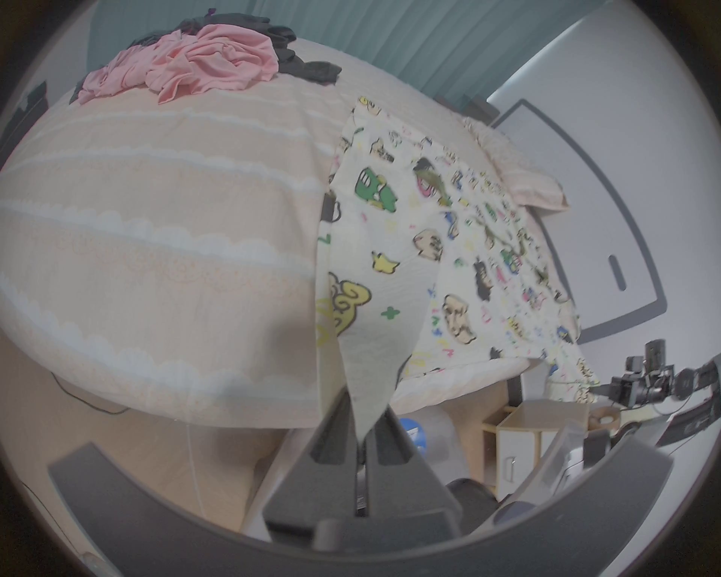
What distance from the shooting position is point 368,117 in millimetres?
249

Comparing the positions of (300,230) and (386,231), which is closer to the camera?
(300,230)

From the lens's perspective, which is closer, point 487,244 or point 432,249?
point 432,249

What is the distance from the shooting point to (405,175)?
0.215 meters

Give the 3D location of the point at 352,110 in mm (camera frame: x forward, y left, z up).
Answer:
(242, 12, 283)

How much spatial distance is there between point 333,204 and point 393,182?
8.8cm

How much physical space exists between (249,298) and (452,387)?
18.9 centimetres

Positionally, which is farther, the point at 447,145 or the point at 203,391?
the point at 447,145

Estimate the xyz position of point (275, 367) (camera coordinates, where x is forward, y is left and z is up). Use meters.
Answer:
(0.098, 0.047, -0.043)

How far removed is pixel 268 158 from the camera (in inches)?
5.61

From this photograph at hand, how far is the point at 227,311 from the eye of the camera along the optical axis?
0.309ft

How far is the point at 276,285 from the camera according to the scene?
0.111m

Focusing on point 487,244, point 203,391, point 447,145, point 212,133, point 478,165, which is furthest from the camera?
point 478,165

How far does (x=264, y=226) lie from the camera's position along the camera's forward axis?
0.120 m

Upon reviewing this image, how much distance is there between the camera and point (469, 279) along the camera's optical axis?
20.7 centimetres

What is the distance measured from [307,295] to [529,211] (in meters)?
1.190

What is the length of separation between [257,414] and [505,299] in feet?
1.022

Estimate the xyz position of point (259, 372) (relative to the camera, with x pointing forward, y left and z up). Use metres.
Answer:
(0.094, 0.055, -0.046)

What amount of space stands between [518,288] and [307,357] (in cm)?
35.9

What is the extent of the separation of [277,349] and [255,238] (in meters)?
0.071

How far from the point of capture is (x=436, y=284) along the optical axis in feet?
0.562

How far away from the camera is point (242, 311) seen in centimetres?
9.8

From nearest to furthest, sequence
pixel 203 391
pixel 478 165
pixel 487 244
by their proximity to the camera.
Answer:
pixel 203 391 < pixel 487 244 < pixel 478 165
